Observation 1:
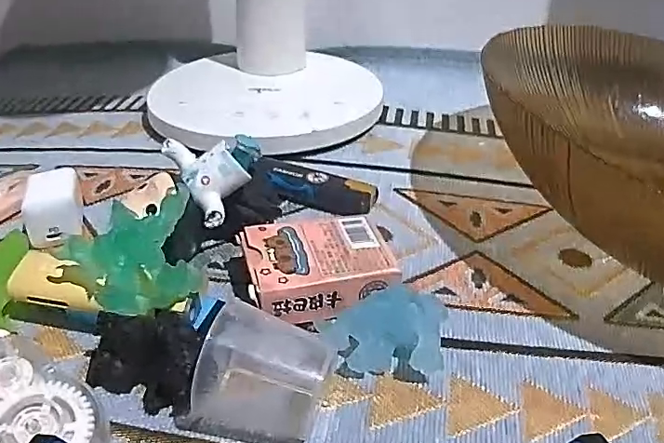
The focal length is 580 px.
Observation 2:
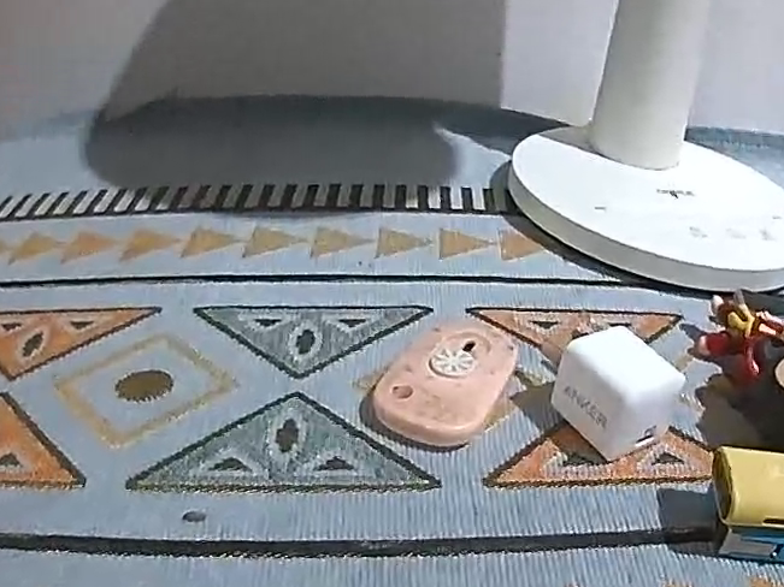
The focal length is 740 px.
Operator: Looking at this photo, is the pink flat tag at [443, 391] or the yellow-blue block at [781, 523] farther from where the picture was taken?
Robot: pink flat tag
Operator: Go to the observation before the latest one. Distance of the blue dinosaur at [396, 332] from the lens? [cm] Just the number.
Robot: 19.7
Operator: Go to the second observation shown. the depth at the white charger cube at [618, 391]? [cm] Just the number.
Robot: 20.2
